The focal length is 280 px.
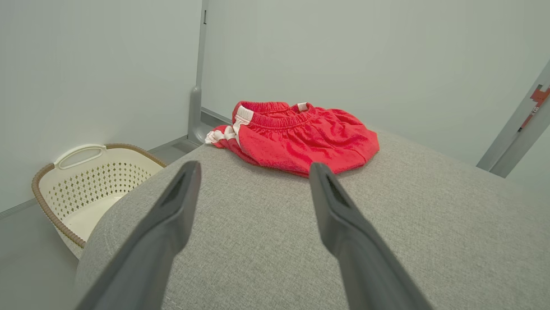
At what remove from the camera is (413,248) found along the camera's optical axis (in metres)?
0.284

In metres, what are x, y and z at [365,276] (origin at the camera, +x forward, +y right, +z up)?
(0.068, 0.022, -0.029)

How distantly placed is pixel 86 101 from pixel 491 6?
0.926 metres

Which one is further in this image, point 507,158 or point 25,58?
point 507,158

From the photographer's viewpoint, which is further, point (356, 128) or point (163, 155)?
point (163, 155)

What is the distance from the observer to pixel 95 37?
0.504m

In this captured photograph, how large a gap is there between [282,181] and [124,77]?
0.497 metres

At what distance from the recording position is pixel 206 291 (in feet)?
0.709

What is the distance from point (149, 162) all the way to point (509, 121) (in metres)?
0.898

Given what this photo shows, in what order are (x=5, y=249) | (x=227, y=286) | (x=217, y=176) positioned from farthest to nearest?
(x=5, y=249) → (x=217, y=176) → (x=227, y=286)

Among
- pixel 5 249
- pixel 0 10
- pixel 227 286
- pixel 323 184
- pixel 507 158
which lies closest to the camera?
pixel 323 184

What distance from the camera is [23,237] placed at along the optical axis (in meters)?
0.533

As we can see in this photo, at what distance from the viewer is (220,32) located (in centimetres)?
95.3

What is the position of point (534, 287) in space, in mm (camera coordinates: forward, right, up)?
(274, 252, -129)

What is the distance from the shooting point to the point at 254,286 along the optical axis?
8.79 inches

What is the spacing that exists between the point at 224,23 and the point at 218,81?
206mm

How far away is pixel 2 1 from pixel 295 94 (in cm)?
74.7

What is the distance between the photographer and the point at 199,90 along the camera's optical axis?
2.734 ft

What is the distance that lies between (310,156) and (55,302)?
53.6cm

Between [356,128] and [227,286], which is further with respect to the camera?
[356,128]

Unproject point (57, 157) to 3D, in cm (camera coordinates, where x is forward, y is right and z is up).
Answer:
(53.3, -46.4, -0.5)

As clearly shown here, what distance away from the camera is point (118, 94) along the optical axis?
0.605 metres

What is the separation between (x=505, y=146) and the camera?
29.21 inches
